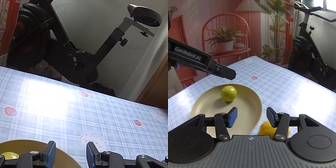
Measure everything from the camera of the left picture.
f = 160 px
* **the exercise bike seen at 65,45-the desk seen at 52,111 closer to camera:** desk
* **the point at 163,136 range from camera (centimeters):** 45.2
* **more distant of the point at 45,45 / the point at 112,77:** point at 112,77
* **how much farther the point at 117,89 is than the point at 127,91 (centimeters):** 21.6
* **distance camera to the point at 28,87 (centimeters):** 39.4
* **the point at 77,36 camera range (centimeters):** 128.4
